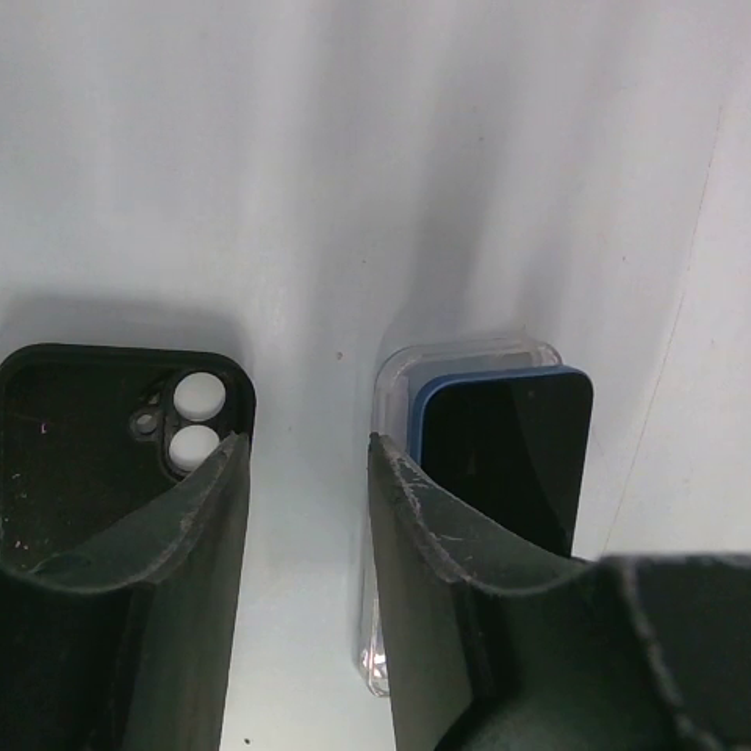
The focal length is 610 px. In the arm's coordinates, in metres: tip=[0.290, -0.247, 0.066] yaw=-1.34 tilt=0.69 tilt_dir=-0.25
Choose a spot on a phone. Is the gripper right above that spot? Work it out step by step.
Phone: pixel (499, 437)
Where the gripper would land: (246, 388)
Offset right in the picture ≈ 0.088 m
Offset up in the picture ≈ -0.024 m
Picture right, in the arm's axes = (cos(yaw), sin(yaw)) = (cos(-1.34), sin(-1.34)) = (0.229, -0.973)
Picture up, in the arm's axes = (-sin(yaw), cos(yaw)) = (0.973, 0.229)
Move = offset right × picture right + offset up × picture up = 0.088 × (0.229, -0.973) + (-0.024) × (0.973, 0.229) = (-0.003, -0.091) m
Target = tip + move = (0.290, -0.247) + (-0.003, -0.091) = (0.287, -0.338) m
Distance to move = √((-0.003)² + (-0.091)²) = 0.091 m
Lined up (within 0.02 m)? 0.091 ≥ 0.02, so no
